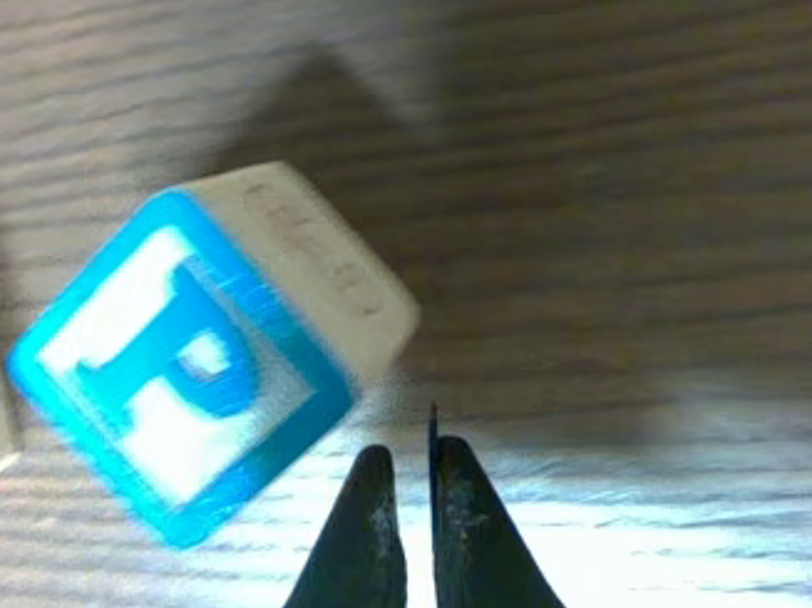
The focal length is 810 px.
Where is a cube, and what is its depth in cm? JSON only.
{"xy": [194, 361], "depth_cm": 8.1}
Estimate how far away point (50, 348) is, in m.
0.084
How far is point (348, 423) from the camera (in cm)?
11.2
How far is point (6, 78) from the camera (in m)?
0.116
